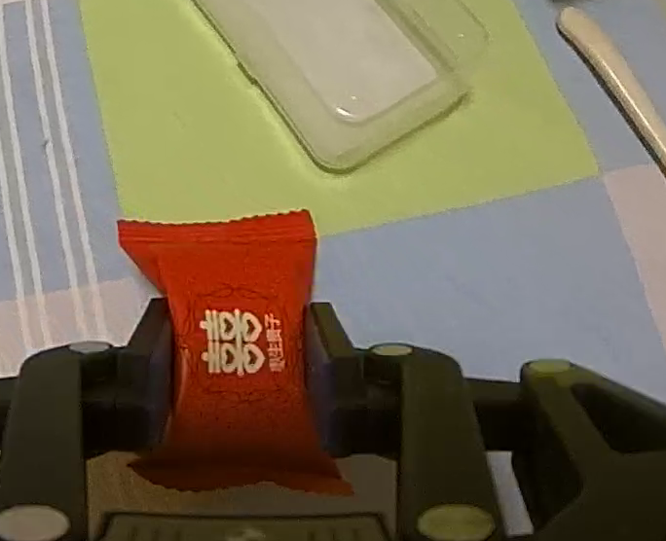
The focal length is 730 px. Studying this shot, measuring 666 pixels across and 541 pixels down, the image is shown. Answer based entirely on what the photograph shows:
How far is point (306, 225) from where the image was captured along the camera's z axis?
17.4 cm

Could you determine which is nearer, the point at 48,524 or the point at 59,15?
the point at 48,524

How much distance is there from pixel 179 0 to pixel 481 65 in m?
0.102

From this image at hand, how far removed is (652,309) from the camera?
0.218m

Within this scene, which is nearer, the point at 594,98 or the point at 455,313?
the point at 455,313

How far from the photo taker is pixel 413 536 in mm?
66

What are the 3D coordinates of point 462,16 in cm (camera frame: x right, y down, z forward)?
(4.6, -8.6, 23.6)

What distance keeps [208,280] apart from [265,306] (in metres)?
0.014

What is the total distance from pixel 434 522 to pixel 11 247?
15.4cm

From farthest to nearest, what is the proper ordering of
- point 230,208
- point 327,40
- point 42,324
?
point 327,40 → point 230,208 → point 42,324

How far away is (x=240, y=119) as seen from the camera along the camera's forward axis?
20.9 cm

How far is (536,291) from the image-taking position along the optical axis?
0.694 ft

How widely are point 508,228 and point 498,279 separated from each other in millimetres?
17

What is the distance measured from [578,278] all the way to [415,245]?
0.054 m

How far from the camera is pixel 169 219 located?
0.641 feet

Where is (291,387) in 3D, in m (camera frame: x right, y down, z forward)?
(-0.008, 0.024, 0.146)

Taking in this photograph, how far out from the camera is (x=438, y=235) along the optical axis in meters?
0.210

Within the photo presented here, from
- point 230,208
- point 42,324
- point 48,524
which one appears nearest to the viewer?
point 48,524

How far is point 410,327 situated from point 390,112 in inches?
2.59

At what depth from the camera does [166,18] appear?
0.213 m

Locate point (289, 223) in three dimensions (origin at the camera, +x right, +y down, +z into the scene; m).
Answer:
(-0.010, -0.011, 0.173)

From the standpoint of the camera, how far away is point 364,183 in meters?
0.211

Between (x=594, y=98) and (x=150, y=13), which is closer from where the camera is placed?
(x=150, y=13)
